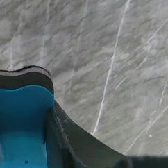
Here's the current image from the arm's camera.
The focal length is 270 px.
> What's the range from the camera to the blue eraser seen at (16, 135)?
136mm
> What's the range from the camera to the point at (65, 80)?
277mm
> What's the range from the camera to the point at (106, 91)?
305mm
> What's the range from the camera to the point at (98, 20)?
255mm
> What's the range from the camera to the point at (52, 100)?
130mm
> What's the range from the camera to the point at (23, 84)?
124mm
